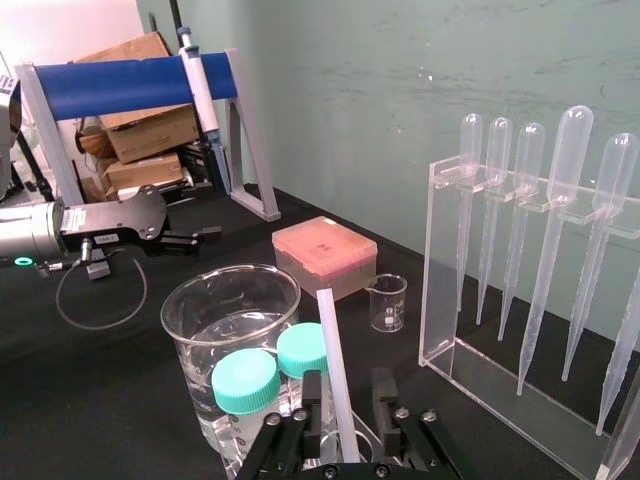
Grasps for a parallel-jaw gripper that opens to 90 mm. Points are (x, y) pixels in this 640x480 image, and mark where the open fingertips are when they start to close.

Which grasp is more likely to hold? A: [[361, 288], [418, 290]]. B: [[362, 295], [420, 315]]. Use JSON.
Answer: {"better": "B", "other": "slips"}

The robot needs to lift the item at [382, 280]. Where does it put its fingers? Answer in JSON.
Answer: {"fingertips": [[358, 306], [416, 307]]}

